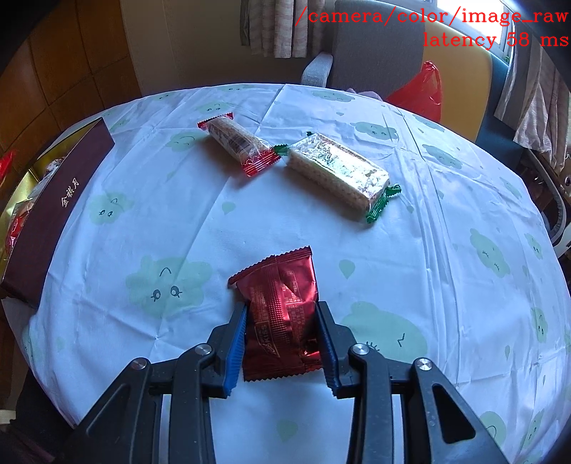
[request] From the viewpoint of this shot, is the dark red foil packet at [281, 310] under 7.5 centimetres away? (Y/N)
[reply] N
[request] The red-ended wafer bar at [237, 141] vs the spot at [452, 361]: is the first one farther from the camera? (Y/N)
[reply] Y
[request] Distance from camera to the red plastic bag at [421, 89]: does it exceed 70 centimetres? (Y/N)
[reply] N
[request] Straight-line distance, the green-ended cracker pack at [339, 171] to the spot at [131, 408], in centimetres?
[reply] 19.4 centimetres
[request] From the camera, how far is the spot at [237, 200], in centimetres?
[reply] 17.4 centimetres
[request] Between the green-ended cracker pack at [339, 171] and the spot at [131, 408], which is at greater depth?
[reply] the green-ended cracker pack at [339, 171]
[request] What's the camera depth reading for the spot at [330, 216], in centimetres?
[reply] 16.5 centimetres
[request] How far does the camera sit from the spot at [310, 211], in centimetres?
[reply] 16.8 centimetres
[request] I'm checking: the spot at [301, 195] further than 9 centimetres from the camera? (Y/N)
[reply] Y
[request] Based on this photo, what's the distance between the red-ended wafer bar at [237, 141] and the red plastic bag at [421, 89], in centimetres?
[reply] 57.1 centimetres
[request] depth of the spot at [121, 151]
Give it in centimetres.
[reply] 23.0 centimetres
